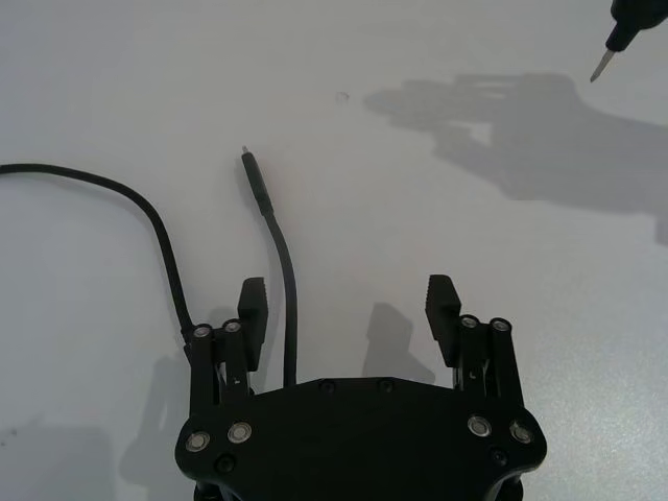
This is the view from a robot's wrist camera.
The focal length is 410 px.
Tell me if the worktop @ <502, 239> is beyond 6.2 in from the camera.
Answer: Yes
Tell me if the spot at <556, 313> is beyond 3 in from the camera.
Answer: Yes
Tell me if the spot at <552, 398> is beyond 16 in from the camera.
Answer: No
